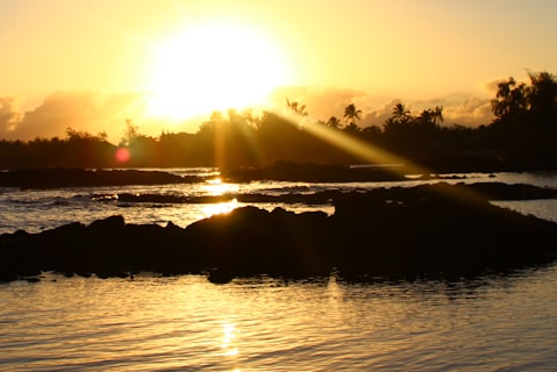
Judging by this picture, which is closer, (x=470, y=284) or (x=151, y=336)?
(x=151, y=336)

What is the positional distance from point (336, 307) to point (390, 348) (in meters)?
5.17

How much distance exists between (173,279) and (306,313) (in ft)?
27.4

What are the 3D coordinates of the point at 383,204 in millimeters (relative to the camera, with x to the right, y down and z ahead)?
(4112, 696, 36259)

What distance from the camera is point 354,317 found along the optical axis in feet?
69.7

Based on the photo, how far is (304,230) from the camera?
34277 millimetres

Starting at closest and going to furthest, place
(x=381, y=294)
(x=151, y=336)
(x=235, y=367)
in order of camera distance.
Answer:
(x=235, y=367) < (x=151, y=336) < (x=381, y=294)

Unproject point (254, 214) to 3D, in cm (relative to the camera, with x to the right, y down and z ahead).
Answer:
(-97, 110, 3478)

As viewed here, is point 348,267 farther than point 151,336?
Yes

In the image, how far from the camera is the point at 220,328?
1992 cm

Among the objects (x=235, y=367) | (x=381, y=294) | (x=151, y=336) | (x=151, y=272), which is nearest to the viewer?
(x=235, y=367)

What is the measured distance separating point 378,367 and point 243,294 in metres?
9.80

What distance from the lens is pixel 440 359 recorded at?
16.6 m

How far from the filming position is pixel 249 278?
1163 inches

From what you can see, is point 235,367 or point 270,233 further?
point 270,233

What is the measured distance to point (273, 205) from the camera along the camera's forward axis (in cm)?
6936

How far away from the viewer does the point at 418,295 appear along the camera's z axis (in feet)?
81.1

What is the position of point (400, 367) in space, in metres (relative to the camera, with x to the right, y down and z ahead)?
(2.08, 3.13, 16.00)

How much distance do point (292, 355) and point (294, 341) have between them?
4.47 ft

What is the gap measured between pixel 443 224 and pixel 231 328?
54.0ft

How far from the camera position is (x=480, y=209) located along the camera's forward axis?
35.6 meters

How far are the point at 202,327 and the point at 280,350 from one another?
3.13 m

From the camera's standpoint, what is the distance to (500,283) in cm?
2736
